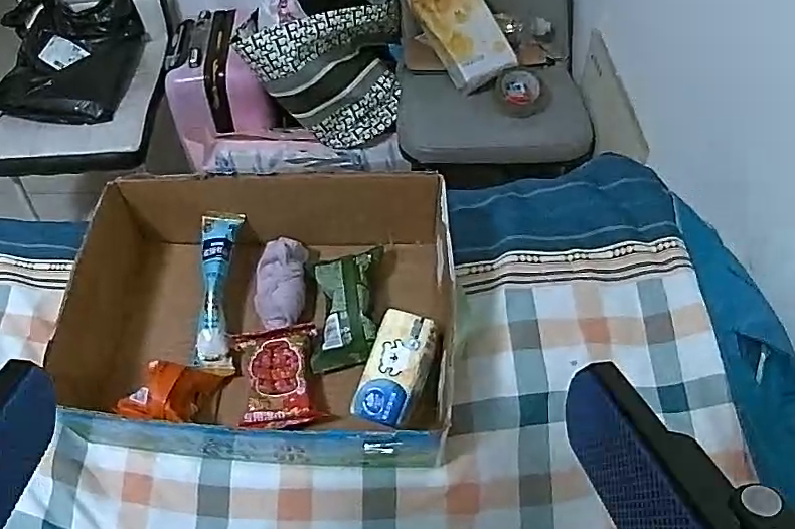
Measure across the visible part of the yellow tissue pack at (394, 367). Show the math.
True span ≈ 5.2 cm
Endpoints: (368, 358), (428, 380)
Span in the image = √((428 − 368)² + (380 − 358)²) = 64 px
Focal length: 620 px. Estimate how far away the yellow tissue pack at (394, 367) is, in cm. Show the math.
Depth = focal length × true span ÷ span in the image = 620 × 5.2 ÷ 64 = 50.4 cm
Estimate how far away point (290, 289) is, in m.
0.592
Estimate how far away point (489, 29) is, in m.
1.217
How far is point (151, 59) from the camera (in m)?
1.463
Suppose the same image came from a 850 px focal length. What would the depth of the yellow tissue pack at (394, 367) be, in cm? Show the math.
Depth = focal length × true span ÷ span in the image = 850 × 5.2 ÷ 64 = 69.1 cm
